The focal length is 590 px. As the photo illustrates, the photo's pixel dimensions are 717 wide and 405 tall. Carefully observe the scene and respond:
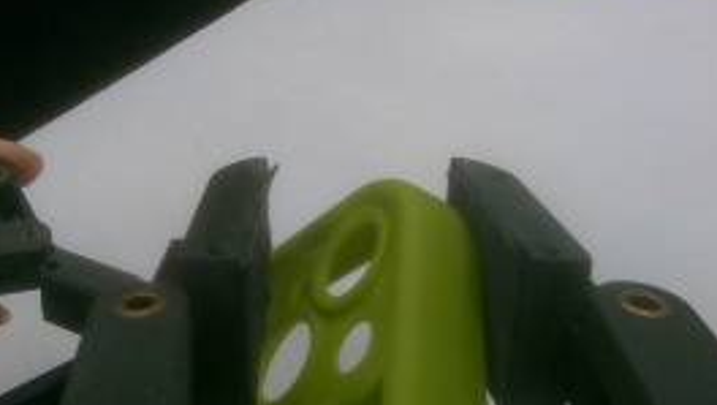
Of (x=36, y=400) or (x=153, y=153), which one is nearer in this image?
(x=36, y=400)

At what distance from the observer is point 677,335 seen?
0.068 meters

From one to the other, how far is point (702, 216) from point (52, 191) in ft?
1.091

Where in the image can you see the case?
[384, 316]

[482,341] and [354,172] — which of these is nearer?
[482,341]

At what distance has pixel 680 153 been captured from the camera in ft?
0.831

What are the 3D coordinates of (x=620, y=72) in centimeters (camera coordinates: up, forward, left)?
(6.5, 30.1, -13.0)

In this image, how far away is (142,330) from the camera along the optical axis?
0.064 metres

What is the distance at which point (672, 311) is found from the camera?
73 millimetres

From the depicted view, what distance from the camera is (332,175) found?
0.294 meters

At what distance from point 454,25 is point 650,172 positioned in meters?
0.172

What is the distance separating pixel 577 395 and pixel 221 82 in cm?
35.6

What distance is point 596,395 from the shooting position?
73 mm

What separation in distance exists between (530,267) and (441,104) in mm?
249

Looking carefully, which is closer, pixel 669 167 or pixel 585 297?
pixel 585 297

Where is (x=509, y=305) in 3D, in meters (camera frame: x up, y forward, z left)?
(-0.013, 0.079, -0.019)

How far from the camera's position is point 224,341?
75 millimetres

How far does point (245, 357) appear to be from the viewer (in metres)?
0.076
